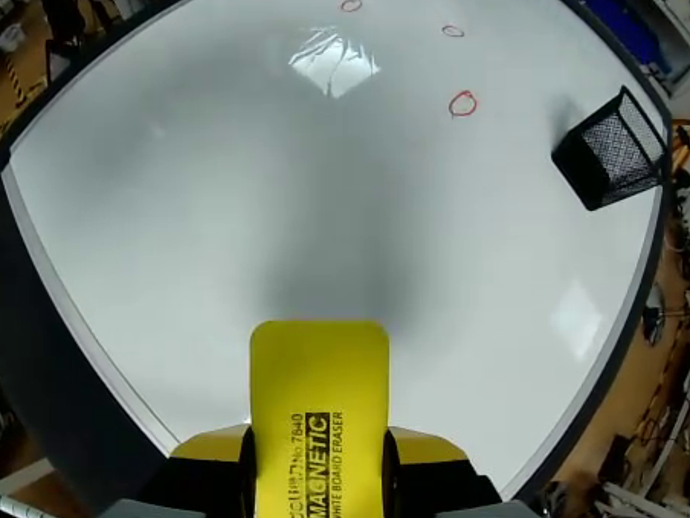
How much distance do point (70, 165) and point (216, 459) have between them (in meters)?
0.278

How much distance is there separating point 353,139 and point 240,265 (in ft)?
0.399

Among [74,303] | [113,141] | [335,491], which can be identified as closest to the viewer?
[335,491]

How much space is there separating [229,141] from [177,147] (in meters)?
0.042

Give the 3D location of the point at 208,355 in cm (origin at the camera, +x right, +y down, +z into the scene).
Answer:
(-8.7, 6.1, 18.7)

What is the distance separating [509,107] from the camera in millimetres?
261

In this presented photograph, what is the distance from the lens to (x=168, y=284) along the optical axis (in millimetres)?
192

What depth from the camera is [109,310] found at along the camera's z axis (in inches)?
7.16

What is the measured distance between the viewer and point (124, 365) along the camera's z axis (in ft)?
0.578

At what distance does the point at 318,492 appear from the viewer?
8.3 cm

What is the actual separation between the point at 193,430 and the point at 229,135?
0.212 metres

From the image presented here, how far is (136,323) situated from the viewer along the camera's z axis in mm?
183

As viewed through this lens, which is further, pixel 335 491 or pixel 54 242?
pixel 54 242

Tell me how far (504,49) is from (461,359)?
1.122ft

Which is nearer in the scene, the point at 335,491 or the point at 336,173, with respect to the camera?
the point at 335,491

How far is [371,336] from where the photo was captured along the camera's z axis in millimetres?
102

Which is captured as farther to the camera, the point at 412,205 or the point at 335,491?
the point at 412,205

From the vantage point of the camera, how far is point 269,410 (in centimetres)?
9.1

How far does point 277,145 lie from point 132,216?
119 mm

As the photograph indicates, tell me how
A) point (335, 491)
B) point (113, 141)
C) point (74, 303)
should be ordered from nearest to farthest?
1. point (335, 491)
2. point (74, 303)
3. point (113, 141)

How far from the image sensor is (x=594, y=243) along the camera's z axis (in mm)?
247

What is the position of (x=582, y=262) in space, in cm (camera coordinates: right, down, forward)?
(22.1, -0.4, 24.0)

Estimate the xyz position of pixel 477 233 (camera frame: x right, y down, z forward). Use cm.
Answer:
(9.9, -2.1, 22.7)
